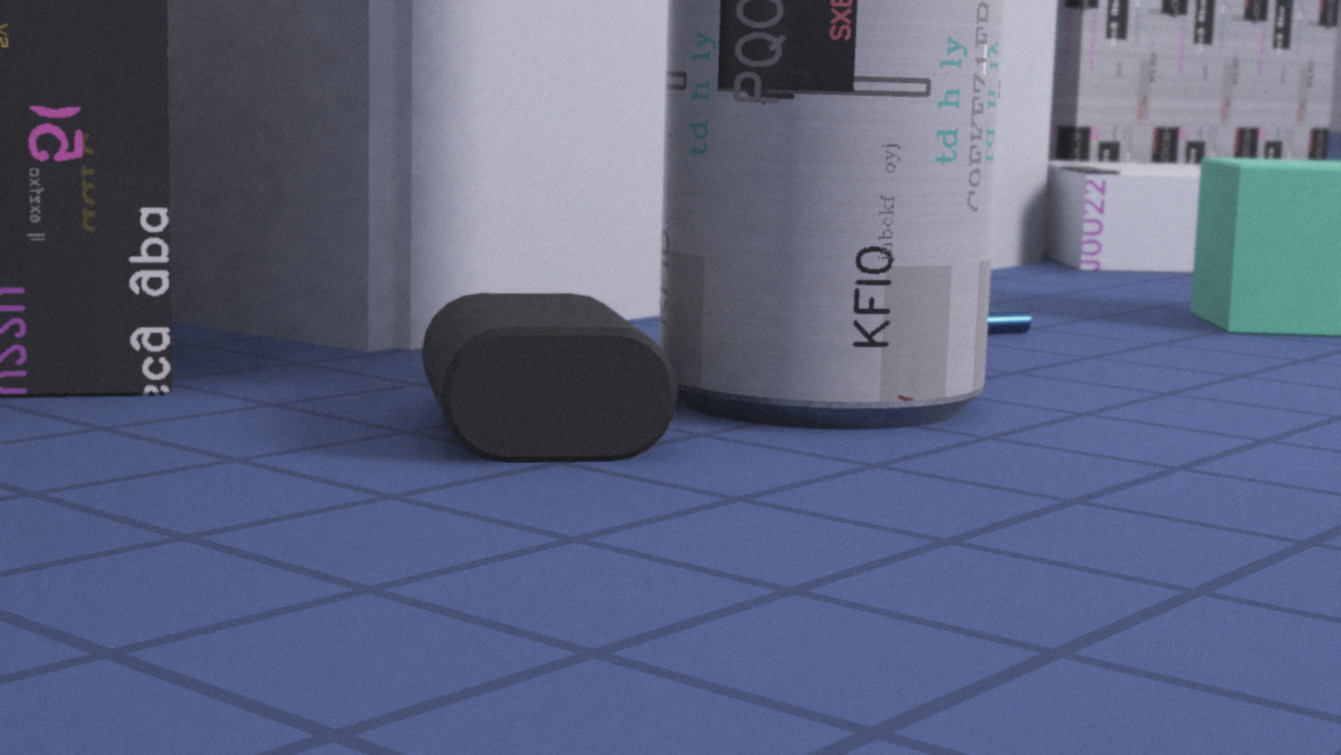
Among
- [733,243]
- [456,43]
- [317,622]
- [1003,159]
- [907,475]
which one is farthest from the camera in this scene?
[1003,159]

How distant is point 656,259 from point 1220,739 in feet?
0.903

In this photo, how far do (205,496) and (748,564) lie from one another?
70 millimetres

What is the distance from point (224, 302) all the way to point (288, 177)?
3.2 cm

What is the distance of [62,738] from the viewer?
0.488ft

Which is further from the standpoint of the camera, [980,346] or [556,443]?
[980,346]

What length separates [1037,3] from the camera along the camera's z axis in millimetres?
558

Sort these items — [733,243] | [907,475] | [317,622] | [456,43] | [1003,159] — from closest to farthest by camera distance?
1. [317,622]
2. [907,475]
3. [733,243]
4. [456,43]
5. [1003,159]

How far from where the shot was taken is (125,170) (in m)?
0.295

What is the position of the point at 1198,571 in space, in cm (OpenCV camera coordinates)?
(5.8, 2.1, 21.0)

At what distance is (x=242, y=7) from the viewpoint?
36.7 cm

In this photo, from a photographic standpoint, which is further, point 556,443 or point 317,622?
point 556,443

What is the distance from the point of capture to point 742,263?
0.286m

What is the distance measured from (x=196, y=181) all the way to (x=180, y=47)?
2.7 cm

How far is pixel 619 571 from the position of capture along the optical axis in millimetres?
204

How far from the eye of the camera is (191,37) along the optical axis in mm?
377

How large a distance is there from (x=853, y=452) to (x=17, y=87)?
0.138m

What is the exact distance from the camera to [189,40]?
1.238 ft

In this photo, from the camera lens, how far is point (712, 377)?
0.958ft

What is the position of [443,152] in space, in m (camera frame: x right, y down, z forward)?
(-0.043, -0.043, 0.363)

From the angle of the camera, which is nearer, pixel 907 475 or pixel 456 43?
pixel 907 475

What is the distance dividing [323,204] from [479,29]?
4.5 centimetres

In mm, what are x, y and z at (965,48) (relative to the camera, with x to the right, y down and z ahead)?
(44, -49, 284)
